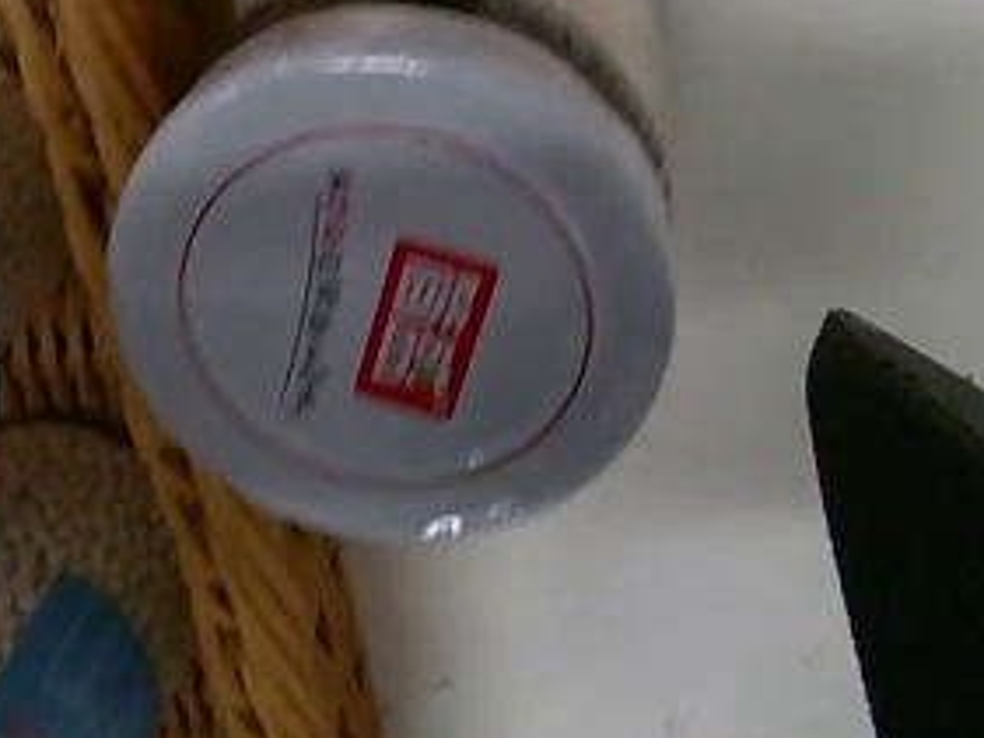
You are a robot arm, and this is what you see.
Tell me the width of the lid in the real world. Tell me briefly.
It measures about 5.9 cm.
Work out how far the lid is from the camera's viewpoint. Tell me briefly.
Depth: 14.2 cm.
